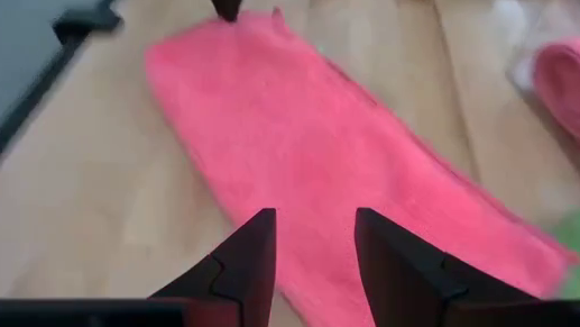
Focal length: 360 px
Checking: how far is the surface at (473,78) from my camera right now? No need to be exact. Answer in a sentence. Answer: Seen from the camera, the surface at (473,78) lies at a depth of 13 inches.
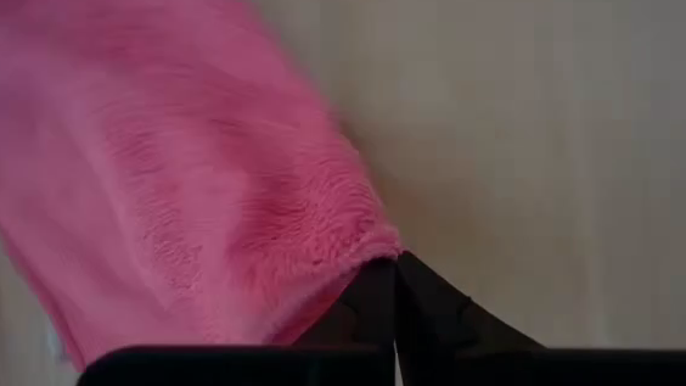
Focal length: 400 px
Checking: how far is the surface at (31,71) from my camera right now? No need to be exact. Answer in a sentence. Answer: Seen from the camera, the surface at (31,71) lies at a depth of 7 inches.
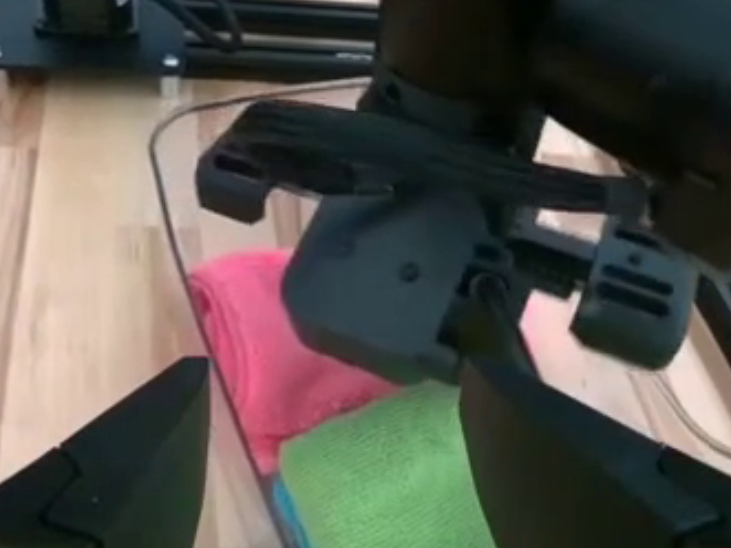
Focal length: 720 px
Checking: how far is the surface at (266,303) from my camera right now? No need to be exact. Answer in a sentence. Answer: Seen from the camera, the surface at (266,303) lies at a depth of 12 inches.
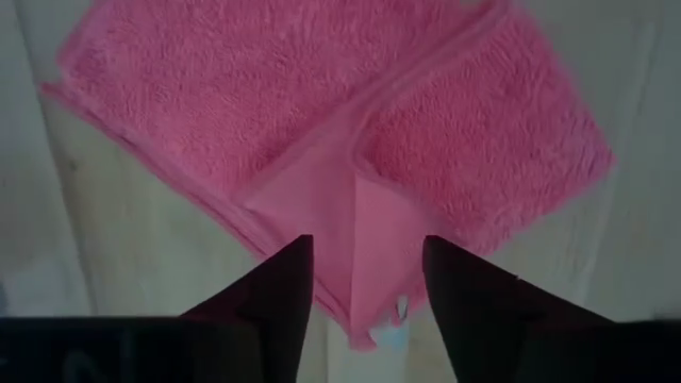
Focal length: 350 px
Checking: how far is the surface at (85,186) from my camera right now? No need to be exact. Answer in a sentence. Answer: Seen from the camera, the surface at (85,186) lies at a depth of 7 inches.
